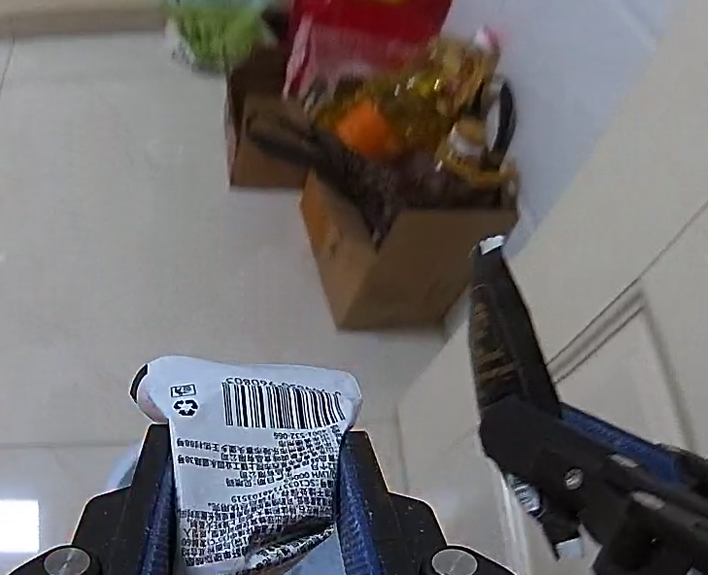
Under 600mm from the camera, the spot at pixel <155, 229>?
No.
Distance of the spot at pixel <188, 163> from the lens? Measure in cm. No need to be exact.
The camera is 112cm from the spot at pixel <188, 163>.
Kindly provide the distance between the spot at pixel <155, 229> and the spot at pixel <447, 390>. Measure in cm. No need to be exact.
approx 57cm
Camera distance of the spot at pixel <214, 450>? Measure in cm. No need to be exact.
11cm or so.
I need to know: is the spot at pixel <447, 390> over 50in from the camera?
No.
